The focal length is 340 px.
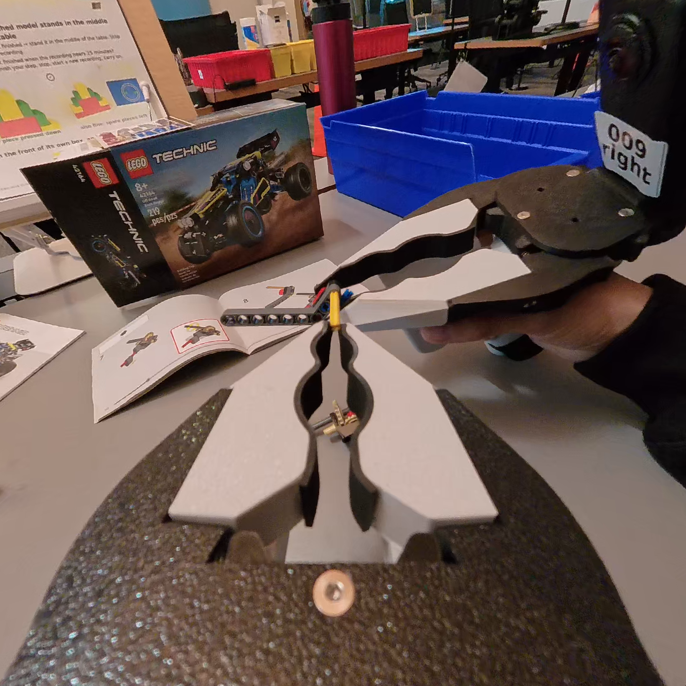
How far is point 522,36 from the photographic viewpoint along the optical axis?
2609 millimetres

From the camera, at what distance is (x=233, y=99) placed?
1.586 m

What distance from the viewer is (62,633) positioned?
0.046 meters

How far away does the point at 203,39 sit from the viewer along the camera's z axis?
225.0 cm

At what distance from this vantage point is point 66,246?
498 millimetres

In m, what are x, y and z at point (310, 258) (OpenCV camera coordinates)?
(-0.040, -0.101, 0.416)

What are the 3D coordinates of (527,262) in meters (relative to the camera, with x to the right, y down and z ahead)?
(0.087, -0.037, 0.163)

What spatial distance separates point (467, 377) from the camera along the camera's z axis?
10.02 inches

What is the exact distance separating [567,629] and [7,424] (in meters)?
0.369

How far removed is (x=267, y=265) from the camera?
41.3cm

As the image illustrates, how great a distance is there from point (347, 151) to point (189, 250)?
27.4cm

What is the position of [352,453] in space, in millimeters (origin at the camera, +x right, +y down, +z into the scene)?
(2, 26, 76)

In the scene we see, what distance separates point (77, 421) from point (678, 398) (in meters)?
0.394

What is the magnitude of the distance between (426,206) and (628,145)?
3.60 inches

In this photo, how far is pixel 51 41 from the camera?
35.1cm

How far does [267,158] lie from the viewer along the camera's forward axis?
36.4cm

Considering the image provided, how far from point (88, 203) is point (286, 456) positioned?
35.0cm

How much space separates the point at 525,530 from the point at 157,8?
25.034 ft
